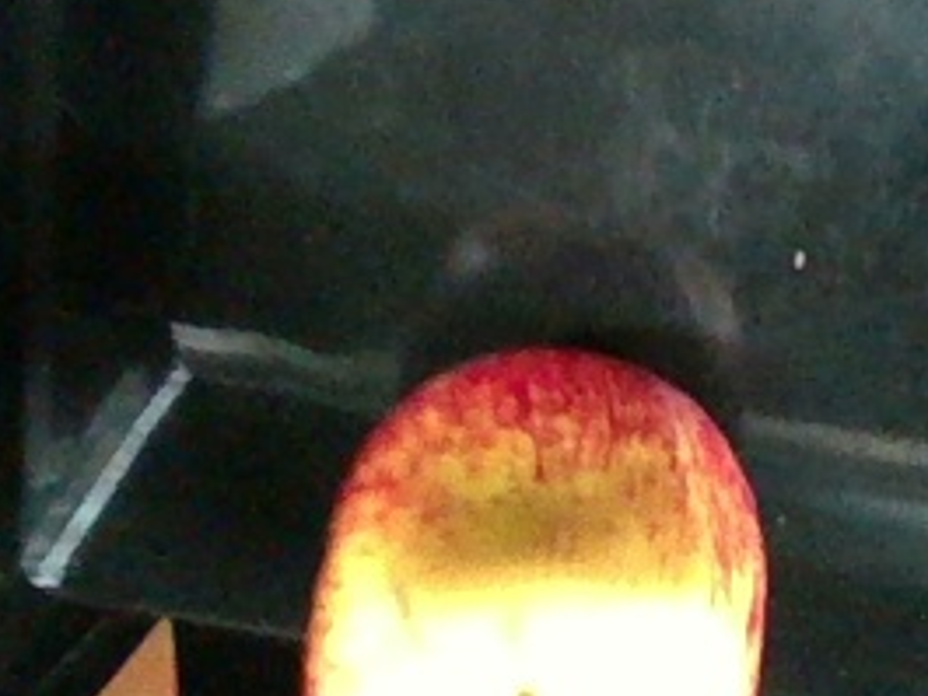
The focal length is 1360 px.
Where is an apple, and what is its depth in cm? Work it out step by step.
Location: (534, 634)
Edges: (312, 604), (762, 645)
Apparent span = √((762 − 312)² + (645 − 604)²) = 452 px
Physical span ≈ 6.6 cm
Depth = focal length × physical span / apparent span = 1360 × 6.6 / 452 = 19.9 cm
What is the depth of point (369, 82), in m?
0.218
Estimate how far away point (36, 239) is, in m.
0.221
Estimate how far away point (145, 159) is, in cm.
22.3
